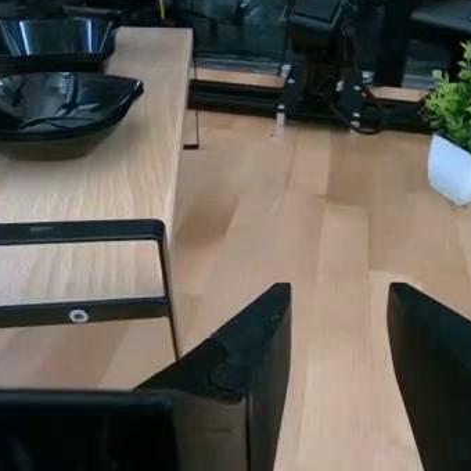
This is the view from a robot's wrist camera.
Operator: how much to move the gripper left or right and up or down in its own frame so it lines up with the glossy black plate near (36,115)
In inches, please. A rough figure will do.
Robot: Shift 6 in to the left and 1 in up.
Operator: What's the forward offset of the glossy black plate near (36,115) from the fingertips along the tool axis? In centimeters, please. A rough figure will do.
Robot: 16 cm.
